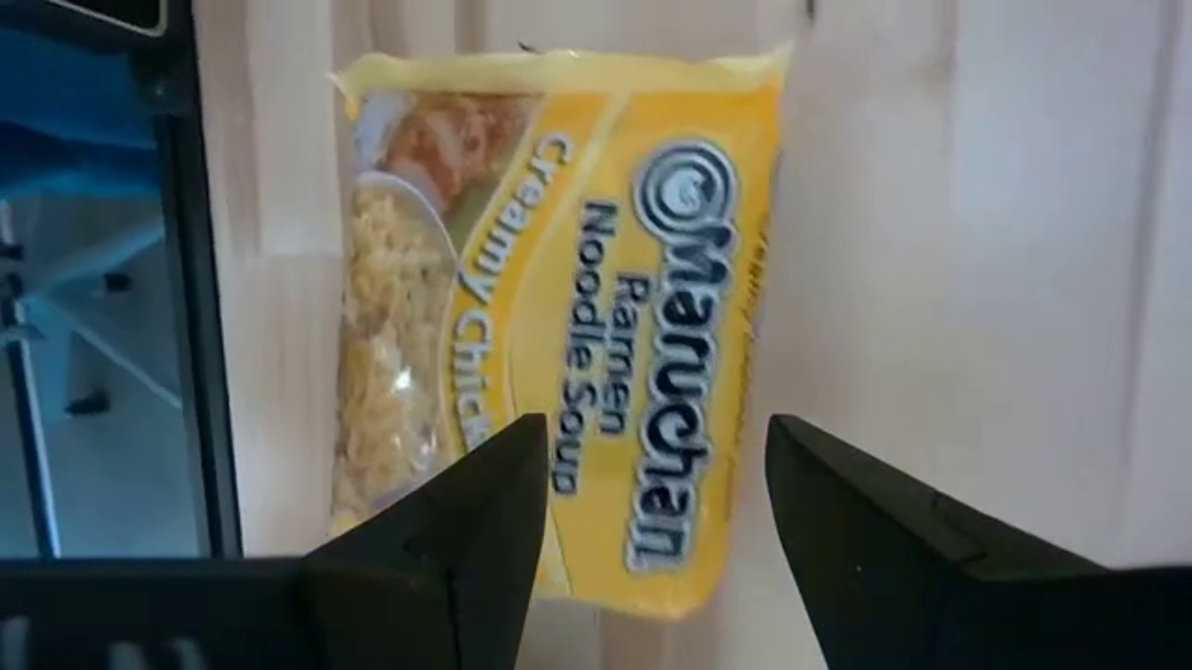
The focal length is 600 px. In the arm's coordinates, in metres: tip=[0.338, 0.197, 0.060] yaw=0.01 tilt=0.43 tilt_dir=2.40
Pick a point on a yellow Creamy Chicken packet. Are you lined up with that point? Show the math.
Yellow Creamy Chicken packet: at (555, 268)
Going straight down, the gripper lands at: (689, 413)
Offset right in the image: about -0.031 m
Offset up in the image: about 0.032 m
Image right, in the arm's axes = (cos(yaw), sin(yaw)) = (cos(0.01), sin(0.01)) = (1.000, 0.010)
Image up, in the arm's axes = (-sin(yaw), cos(yaw)) = (-0.010, 1.000)
Move = offset right * image right + offset up * image up = -0.031 * (1.000, 0.010) + 0.032 * (-0.010, 1.000) = (-0.031, 0.032) m
New position = tip + move = (0.338, 0.197) + (-0.031, 0.032) = (0.307, 0.229) m
Length of the move = sqrt((-0.031)^2 + 0.032^2) = 0.045 m
Lined up (within 0.02 m)? 0.045 >= 0.02, so no
